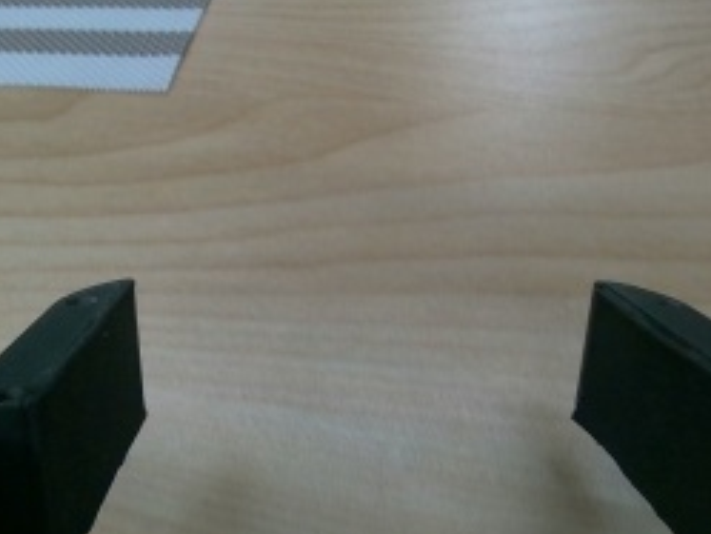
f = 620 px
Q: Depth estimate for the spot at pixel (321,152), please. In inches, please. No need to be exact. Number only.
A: 6
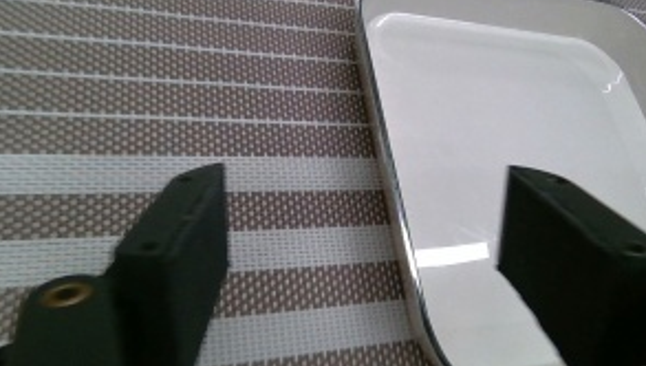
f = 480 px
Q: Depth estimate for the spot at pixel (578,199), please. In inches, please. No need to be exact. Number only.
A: 3
